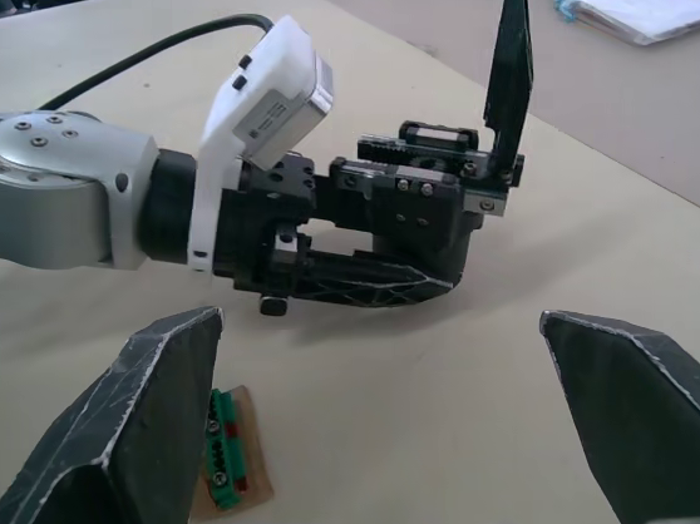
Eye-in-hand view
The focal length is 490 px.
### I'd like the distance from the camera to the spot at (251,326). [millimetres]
231

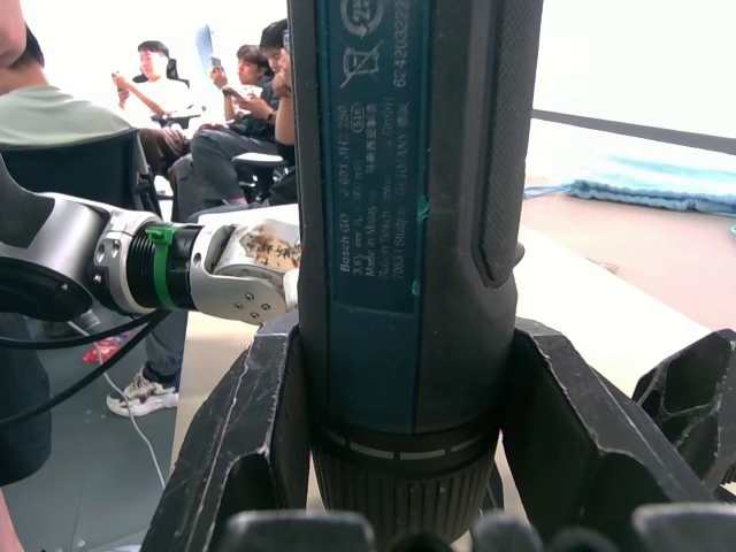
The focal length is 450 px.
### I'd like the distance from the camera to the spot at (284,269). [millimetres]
260

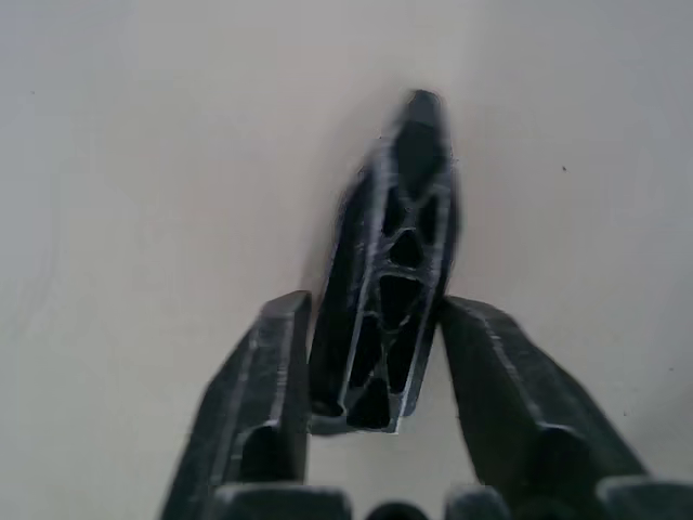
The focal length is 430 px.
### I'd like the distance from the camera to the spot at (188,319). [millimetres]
103

